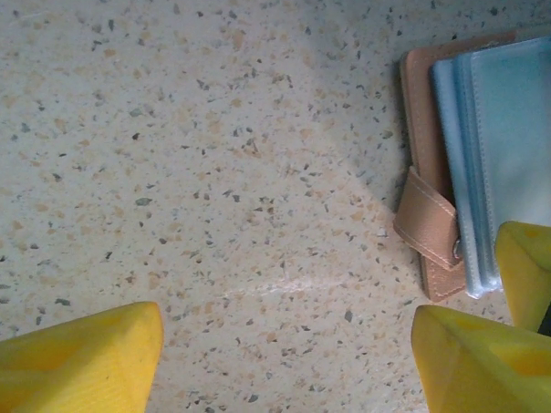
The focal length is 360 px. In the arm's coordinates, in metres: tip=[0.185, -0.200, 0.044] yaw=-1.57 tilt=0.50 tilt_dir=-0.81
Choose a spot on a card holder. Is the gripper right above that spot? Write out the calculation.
Card holder: pixel (427, 167)
Going straight down, the gripper lands at: (249, 278)
Gap right in the image ~ 0.068 m
Gap up in the image ~ 0.038 m
Image right, in the arm's axes = (cos(yaw), sin(yaw)) = (cos(-1.57), sin(-1.57)) = (0.001, -1.000)
Image up, in the arm's axes = (-sin(yaw), cos(yaw)) = (1.000, 0.001)
Move = gap right * image right + gap up * image up = 0.068 * (0.001, -1.000) + 0.038 * (1.000, 0.001) = (0.038, -0.068) m
Target = tip + move = (0.185, -0.200) + (0.038, -0.068) = (0.223, -0.268) m
Length of the move = sqrt(0.038**2 + (-0.068)**2) = 0.078 m
Lined up (within 0.02 m)? 0.078 >= 0.02, so no
